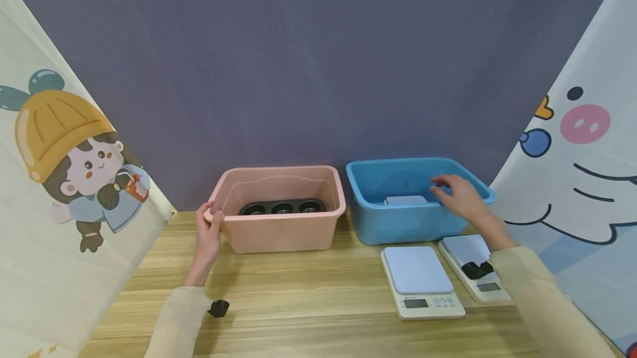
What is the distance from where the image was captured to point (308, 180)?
69.0cm

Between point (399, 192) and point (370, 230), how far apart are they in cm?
21.6

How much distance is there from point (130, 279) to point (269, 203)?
0.385 m

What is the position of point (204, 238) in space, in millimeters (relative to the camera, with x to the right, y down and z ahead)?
(-226, 134, 472)

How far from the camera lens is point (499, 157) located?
648 mm

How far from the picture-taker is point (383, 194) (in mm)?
743

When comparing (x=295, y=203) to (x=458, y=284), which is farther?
(x=295, y=203)

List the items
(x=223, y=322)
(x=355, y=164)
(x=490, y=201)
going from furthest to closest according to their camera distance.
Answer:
1. (x=355, y=164)
2. (x=490, y=201)
3. (x=223, y=322)

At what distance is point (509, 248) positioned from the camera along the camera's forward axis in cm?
38.1

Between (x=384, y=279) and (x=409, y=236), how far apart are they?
157 millimetres

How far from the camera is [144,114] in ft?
1.740

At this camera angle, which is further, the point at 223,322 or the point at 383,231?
the point at 383,231

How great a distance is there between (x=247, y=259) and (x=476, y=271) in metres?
0.496

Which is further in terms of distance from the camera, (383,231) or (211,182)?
(211,182)

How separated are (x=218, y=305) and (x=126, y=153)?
1.519 feet

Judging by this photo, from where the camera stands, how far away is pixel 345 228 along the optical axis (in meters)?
0.693

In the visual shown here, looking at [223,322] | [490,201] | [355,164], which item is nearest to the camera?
[223,322]

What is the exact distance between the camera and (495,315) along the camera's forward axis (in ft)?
1.551

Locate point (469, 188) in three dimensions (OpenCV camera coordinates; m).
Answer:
(0.314, 0.022, 0.475)

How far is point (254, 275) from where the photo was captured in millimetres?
562

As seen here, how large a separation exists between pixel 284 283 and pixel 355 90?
52.1 centimetres

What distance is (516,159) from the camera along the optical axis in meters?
0.625

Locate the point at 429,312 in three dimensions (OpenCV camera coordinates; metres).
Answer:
(0.232, 0.304, 0.476)
